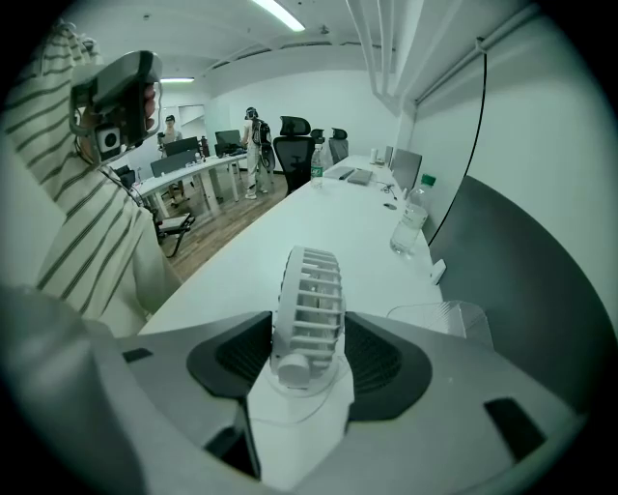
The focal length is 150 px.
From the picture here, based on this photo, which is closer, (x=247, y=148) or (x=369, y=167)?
(x=369, y=167)

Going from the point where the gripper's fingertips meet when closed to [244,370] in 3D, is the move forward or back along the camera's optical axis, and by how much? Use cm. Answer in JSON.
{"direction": "back", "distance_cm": 4.8}

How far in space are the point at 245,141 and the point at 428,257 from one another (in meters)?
2.88

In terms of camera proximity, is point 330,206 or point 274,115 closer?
point 330,206

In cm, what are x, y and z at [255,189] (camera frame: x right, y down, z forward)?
(-101.5, -104.5, 263.0)

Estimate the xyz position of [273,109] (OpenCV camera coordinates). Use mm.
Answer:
(-836, -3274, 2777)

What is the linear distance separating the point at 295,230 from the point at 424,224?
1.11 meters

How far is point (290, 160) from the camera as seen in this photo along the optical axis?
1153 mm

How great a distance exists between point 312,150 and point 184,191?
416.8cm

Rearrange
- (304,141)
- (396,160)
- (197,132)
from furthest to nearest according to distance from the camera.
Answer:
(197,132), (304,141), (396,160)

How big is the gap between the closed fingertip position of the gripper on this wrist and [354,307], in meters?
0.20

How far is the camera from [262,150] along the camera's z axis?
85.34 inches

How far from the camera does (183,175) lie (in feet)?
4.71

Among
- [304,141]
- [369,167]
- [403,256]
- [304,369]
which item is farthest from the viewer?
[369,167]

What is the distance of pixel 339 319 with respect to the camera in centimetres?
10.0

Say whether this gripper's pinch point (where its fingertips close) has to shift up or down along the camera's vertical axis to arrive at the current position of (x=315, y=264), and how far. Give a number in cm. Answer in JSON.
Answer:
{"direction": "up", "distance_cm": 3.5}

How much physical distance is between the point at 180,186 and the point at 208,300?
4103 mm

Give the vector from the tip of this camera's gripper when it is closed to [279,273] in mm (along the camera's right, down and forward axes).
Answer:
(-59, 17, 223)

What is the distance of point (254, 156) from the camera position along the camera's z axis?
218.7 cm

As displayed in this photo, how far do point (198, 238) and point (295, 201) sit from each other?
1812 millimetres

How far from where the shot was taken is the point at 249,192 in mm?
2611

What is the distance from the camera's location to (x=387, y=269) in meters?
0.34

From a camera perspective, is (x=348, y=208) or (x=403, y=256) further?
(x=348, y=208)

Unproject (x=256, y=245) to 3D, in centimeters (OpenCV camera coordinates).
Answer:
(-14.9, 0.6, 40.6)

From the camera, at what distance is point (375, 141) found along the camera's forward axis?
2.41 meters

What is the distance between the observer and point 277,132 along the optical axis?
121.52 inches

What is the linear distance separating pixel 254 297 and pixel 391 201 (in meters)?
0.76
